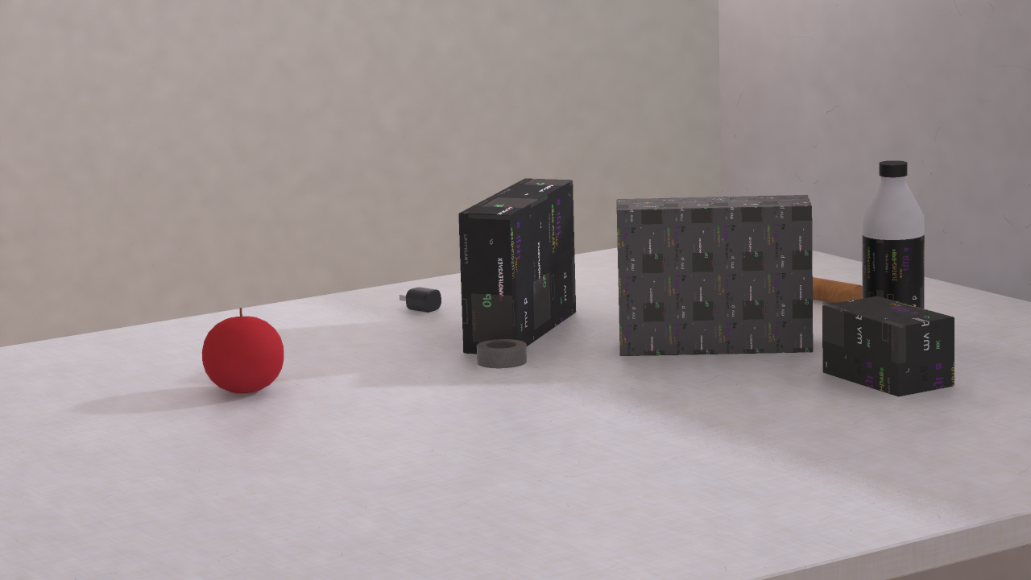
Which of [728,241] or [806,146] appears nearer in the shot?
[728,241]

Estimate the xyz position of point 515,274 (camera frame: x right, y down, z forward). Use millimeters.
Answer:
(0, -17, 2961)

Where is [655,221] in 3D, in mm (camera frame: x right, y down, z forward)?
(146, -72, 2921)

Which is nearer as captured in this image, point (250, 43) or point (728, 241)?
point (728, 241)

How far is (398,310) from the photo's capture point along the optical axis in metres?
3.203

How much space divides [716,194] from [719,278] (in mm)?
3522

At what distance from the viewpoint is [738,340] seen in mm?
2946

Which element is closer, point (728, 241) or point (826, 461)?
point (826, 461)

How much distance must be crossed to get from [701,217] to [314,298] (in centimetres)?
56.9

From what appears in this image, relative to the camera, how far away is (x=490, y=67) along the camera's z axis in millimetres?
5974

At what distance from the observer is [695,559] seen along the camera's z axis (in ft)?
7.433

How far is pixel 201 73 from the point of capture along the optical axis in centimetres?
552.9

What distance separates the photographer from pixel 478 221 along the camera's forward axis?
2.950 m

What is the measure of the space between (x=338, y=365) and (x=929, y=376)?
0.626 m

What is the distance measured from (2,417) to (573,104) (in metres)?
3.456

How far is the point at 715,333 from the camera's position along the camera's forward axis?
115.94 inches

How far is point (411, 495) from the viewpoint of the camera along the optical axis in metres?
2.468
